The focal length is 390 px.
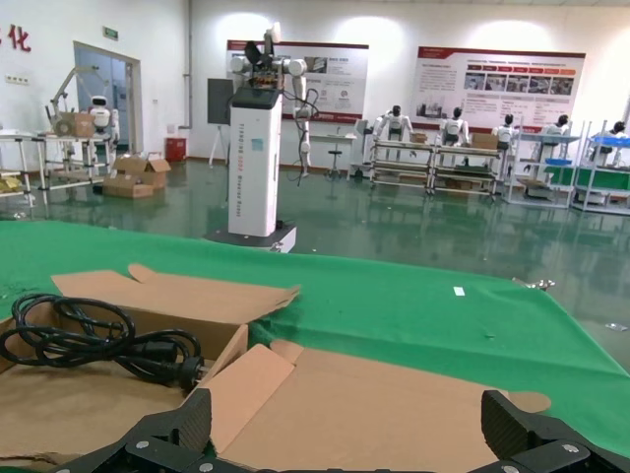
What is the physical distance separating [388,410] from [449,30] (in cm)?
671.8

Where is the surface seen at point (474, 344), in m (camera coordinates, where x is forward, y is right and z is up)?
(0.524, 0.216, -0.144)

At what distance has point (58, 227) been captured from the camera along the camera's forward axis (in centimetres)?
90.6

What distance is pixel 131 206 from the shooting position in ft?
14.199

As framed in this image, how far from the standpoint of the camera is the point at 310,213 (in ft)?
14.591

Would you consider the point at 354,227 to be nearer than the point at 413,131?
Yes

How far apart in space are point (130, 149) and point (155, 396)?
6.763 m

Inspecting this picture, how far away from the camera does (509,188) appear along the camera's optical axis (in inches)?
224.92

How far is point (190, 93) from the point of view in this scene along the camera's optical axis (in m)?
6.942

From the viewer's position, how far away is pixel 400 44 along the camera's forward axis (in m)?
6.030

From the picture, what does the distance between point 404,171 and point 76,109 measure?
480.1 cm

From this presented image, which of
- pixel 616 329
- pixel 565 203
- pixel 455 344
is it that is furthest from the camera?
pixel 565 203

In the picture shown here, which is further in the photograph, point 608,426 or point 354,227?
point 354,227

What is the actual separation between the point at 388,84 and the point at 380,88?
13.7cm

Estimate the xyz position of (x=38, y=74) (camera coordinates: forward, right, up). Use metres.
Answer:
(4.798, -3.502, 2.069)

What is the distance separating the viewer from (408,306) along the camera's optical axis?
621 mm

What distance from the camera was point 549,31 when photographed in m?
5.618

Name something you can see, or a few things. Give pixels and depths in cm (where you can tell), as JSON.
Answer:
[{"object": "lid", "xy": [395, 405], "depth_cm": 39.0}, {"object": "cord", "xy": [90, 340]}]
